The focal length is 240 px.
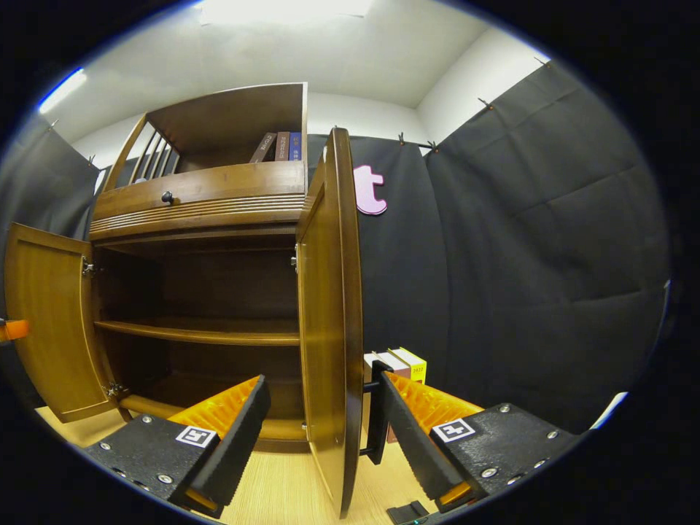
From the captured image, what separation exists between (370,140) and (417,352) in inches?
47.18

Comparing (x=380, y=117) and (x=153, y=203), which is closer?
(x=153, y=203)

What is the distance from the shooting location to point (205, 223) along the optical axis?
1.193ft

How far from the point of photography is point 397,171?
106.3 cm

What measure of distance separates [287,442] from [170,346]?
577mm

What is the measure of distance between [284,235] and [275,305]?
347 millimetres

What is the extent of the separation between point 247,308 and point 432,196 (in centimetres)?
98.5

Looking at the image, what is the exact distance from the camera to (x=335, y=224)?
0.134 meters

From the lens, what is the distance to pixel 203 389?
514 mm

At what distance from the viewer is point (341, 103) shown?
1.706 m

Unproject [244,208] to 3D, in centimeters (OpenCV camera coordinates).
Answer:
(-18.9, -11.3, 38.1)

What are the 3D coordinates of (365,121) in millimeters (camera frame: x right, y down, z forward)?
(184, -1393, 1683)

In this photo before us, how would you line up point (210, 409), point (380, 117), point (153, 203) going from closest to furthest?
point (210, 409), point (153, 203), point (380, 117)

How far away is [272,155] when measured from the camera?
0.626 meters

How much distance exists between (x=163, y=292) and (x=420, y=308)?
0.991 m

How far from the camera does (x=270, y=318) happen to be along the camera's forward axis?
0.659m

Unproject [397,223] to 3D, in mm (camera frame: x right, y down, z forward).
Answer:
(207, -191, 986)

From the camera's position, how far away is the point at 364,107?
5.726 feet

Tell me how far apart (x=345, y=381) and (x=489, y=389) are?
2.998 feet

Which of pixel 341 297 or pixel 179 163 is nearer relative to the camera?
pixel 341 297

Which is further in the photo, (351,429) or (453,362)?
(453,362)

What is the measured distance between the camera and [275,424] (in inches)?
16.97

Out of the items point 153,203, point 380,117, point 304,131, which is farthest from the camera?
point 380,117
